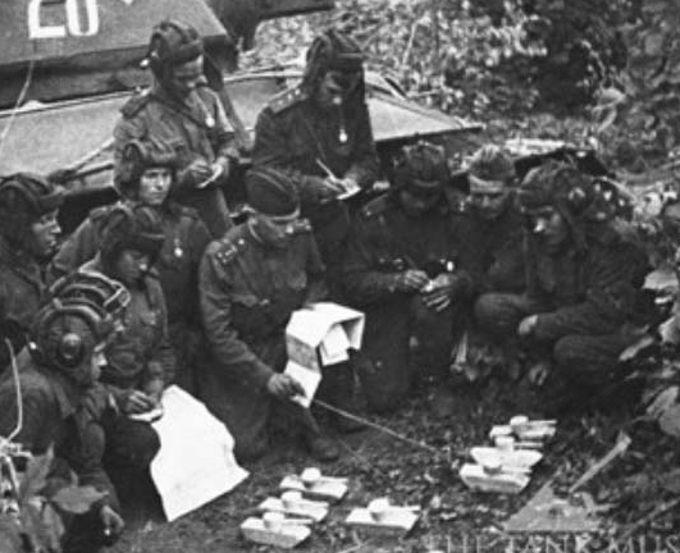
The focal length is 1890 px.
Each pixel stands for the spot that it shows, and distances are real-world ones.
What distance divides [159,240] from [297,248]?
3.25ft

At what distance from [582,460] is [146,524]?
1.77 m

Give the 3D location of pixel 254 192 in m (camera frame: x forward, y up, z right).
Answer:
(8.51, 0.38, -0.39)

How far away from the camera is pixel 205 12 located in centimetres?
980

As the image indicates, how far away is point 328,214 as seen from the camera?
901cm

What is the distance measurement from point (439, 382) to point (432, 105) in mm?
5878

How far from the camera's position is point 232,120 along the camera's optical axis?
925 centimetres

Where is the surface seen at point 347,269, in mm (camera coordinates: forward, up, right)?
(8979, 34, 36)

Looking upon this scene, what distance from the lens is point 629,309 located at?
8088 mm

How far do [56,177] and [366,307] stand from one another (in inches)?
63.5

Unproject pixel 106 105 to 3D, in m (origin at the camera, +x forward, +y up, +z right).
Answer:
(9.19, 0.83, -1.14)

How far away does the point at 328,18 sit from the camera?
16.2 meters

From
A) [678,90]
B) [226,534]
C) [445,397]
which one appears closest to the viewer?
[678,90]

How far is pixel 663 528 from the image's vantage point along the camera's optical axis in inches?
257

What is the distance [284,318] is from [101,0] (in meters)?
2.12

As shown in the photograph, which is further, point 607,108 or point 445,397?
point 445,397

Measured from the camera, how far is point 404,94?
10.7 m

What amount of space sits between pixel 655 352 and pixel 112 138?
9.05 ft

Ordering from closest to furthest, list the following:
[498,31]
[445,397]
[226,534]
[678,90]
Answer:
[678,90], [226,534], [445,397], [498,31]

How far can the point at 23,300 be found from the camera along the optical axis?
7658 mm

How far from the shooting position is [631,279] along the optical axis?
26.9ft

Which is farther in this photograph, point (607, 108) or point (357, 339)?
point (357, 339)

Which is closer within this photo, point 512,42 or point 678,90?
point 678,90
